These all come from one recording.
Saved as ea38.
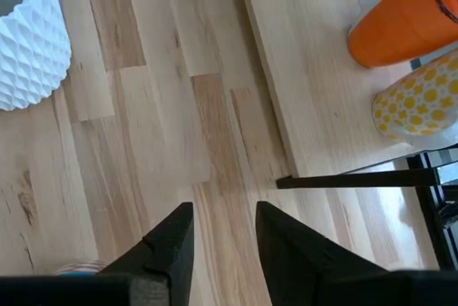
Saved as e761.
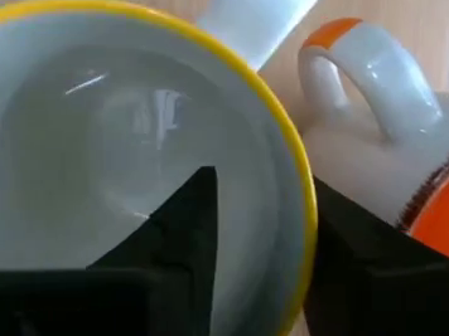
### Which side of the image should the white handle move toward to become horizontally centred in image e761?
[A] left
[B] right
A

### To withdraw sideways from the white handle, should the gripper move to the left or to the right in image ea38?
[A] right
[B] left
B

